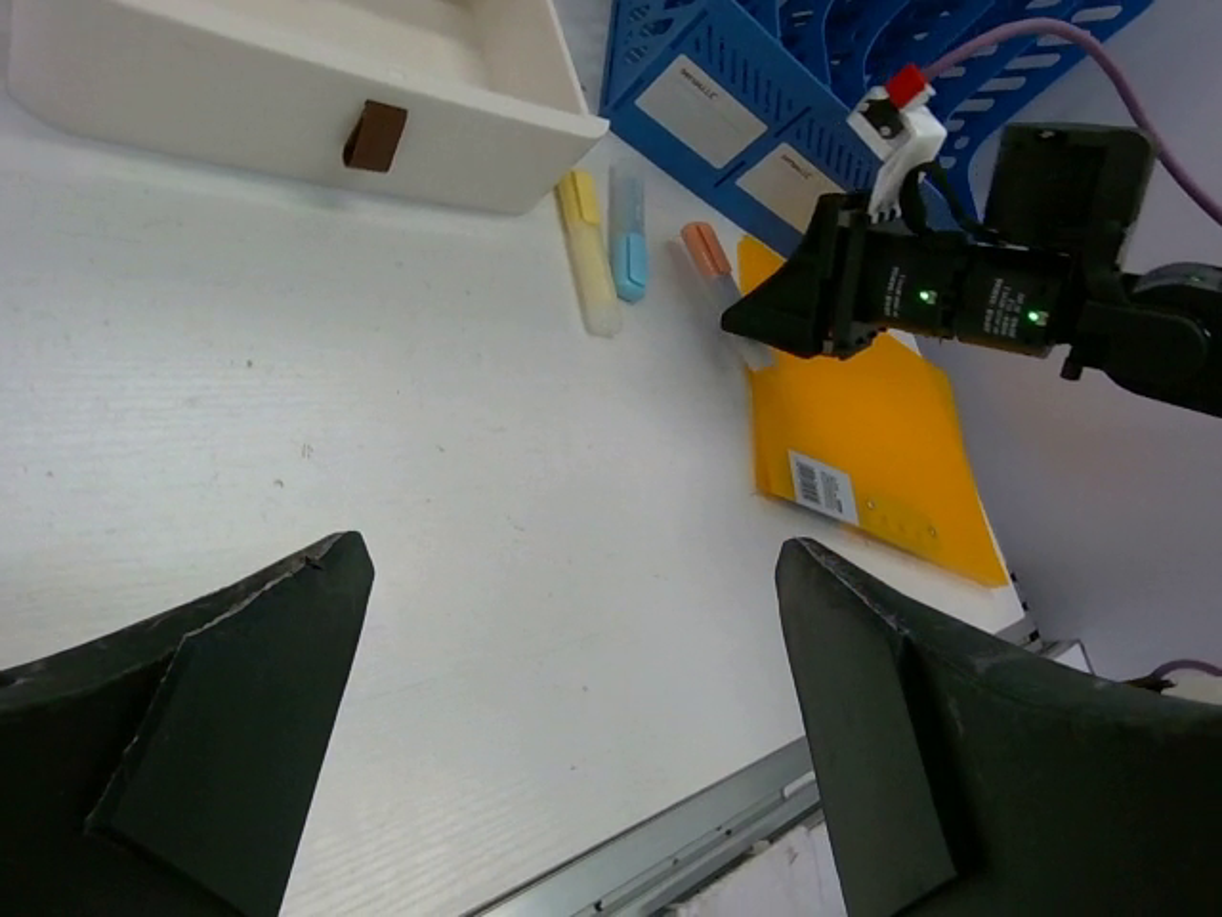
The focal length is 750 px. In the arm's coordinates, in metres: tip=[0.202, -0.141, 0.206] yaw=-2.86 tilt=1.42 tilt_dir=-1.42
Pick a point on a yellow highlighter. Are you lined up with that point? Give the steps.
Yellow highlighter: pixel (575, 191)
Where the gripper would land if lowered straight down: (257, 695)
Offset right in the picture: about 0.122 m
Offset up in the picture: about 0.329 m
Picture right, in the arm's axes = (cos(yaw), sin(yaw)) = (cos(-2.86), sin(-2.86)) = (-0.961, -0.278)
Picture up, in the arm's axes = (-sin(yaw), cos(yaw)) = (0.278, -0.961)
Move = offset right * picture right + offset up * picture up = 0.122 * (-0.961, -0.278) + 0.329 * (0.278, -0.961) = (-0.026, -0.350) m
New position = tip + move = (0.202, -0.141) + (-0.026, -0.350) = (0.176, -0.491) m
Length of the move = sqrt((-0.026)^2 + (-0.350)^2) = 0.351 m
Lined up (within 0.02 m)? 0.351 >= 0.02, so no
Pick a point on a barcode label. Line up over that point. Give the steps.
Barcode label: pixel (821, 486)
Where the gripper would land if lowered straight down: (257, 695)
Offset right in the picture: about 0.351 m
Offset up in the picture: about 0.188 m
Picture right, in the arm's axes = (cos(yaw), sin(yaw)) = (cos(-2.86), sin(-2.86)) = (-0.961, -0.278)
Picture up, in the arm's axes = (-sin(yaw), cos(yaw)) = (0.278, -0.961)
Move = offset right * picture right + offset up * picture up = 0.351 * (-0.961, -0.278) + 0.188 * (0.278, -0.961) = (-0.285, -0.278) m
New position = tip + move = (0.202, -0.141) + (-0.285, -0.278) = (-0.083, -0.419) m
Length of the move = sqrt((-0.285)^2 + (-0.278)^2) = 0.398 m
Already lined up (within 0.02 m)? 0.398 >= 0.02, so no
